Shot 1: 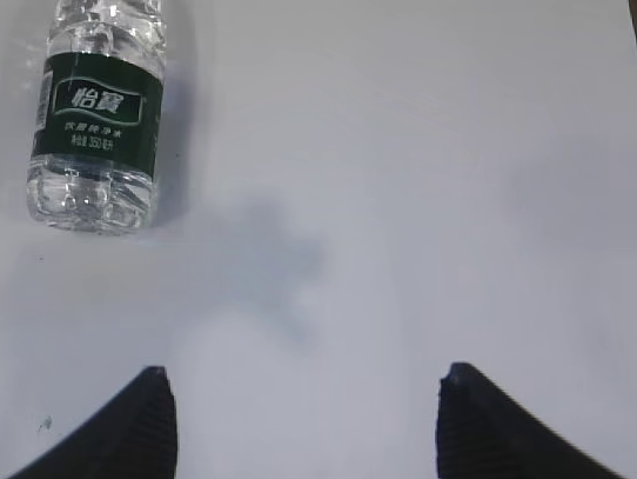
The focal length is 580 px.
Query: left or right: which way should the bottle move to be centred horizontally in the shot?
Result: Right.
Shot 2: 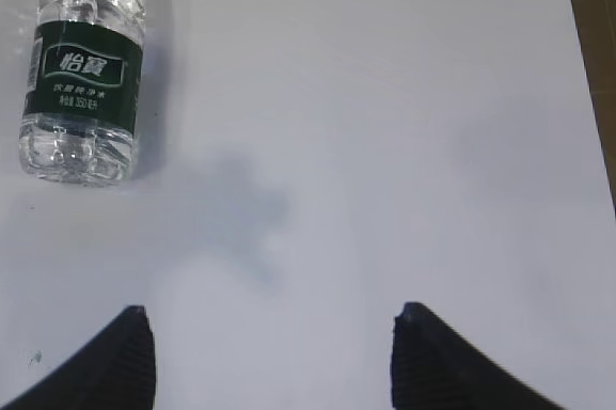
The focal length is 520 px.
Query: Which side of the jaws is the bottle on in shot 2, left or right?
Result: Left.
